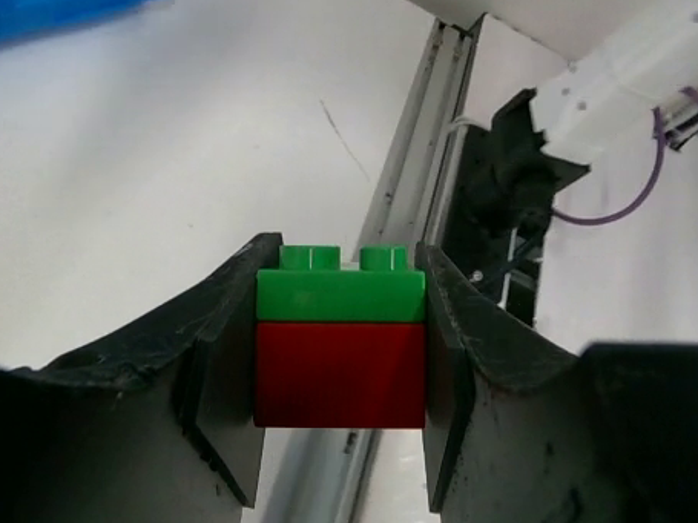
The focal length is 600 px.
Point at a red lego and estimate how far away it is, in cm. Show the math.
Pixel: (325, 374)
Edges: (339, 426), (340, 323)
Apparent size = sqrt((340 - 339)^2 + (426 - 323)^2) = 103 px
Physical size: about 2.0 cm
Depth = focal length * physical size / apparent size = 600 * 2.0 / 103 = 11.7 cm
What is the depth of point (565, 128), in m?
0.472
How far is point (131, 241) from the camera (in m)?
0.467
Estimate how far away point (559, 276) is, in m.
0.630
